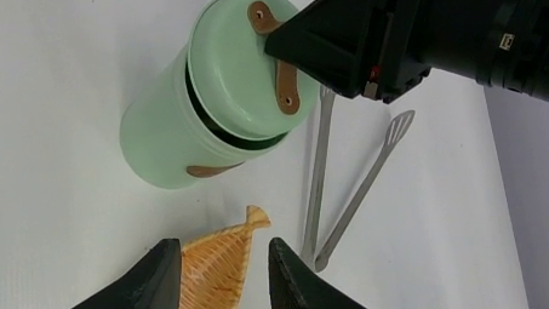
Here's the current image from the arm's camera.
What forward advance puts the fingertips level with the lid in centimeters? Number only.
18.0
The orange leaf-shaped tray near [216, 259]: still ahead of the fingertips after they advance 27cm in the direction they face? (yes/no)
No.
